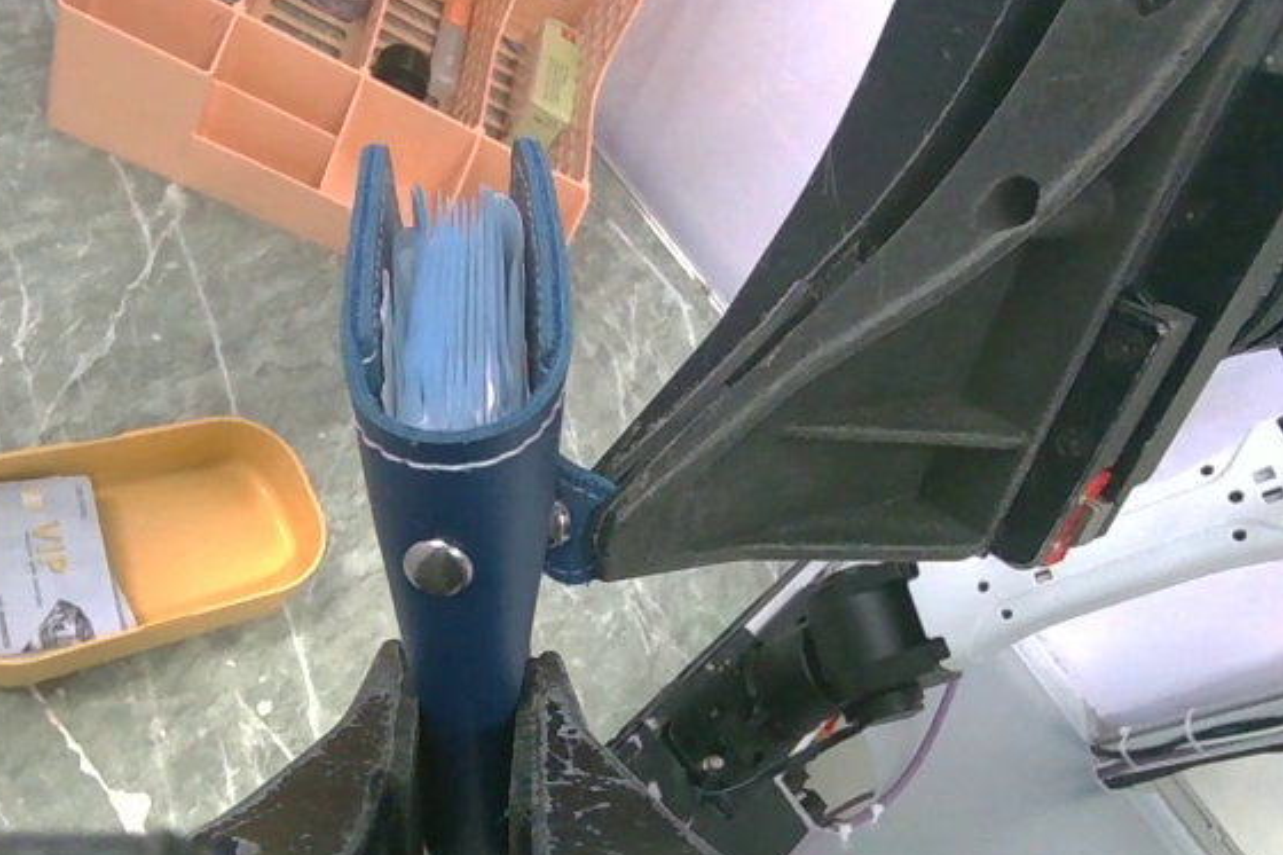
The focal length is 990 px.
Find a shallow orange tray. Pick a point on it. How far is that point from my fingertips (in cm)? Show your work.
Where the fingertips would meet: at (490, 661), depth ≈ 14.9 cm
Shallow orange tray: at (207, 503), depth ≈ 53.5 cm
Forward = object depth - fingertip depth = 53.5 - 14.9 = 38.6 cm
Right of the fingertips ≈ -16.9 cm
Down from the fingertips ≈ -4.0 cm
Straight-line distance = √(forward² + right² + down²) = √(38.6² + (-16.9)² + (-4.0)²) = 42.3 cm
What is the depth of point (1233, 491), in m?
0.464
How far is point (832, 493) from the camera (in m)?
0.171
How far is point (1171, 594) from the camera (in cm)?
76.1
